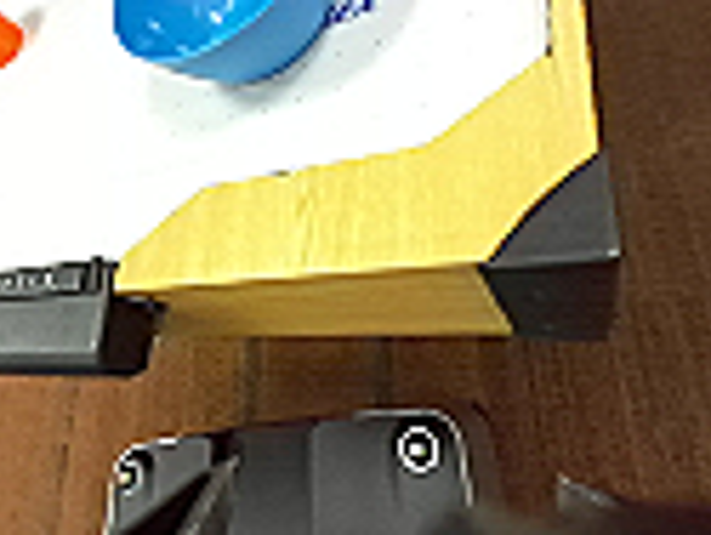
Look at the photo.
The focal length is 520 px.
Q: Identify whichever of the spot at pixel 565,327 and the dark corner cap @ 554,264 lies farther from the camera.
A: spot at pixel 565,327
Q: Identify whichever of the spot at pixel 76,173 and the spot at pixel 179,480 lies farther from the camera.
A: spot at pixel 179,480
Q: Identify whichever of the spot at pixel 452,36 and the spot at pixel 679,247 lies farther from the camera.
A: spot at pixel 679,247
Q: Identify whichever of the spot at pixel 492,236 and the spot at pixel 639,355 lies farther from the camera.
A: spot at pixel 639,355
